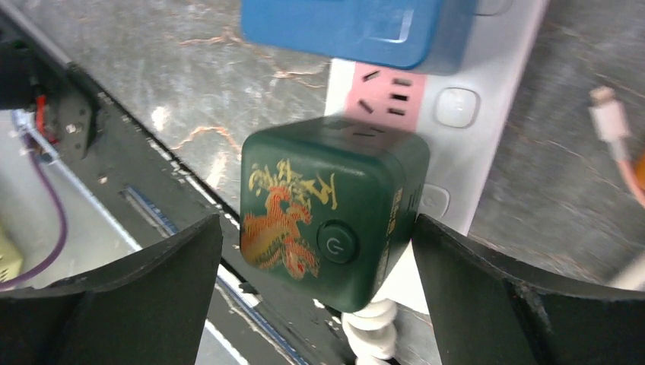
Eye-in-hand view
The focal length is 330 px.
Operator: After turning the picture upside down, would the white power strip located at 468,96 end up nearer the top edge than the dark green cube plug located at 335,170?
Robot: no
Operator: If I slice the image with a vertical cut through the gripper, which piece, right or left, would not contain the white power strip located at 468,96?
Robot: left
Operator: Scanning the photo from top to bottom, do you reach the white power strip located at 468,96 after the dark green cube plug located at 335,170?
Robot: no
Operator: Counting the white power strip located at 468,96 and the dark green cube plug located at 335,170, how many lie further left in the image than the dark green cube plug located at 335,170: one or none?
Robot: none
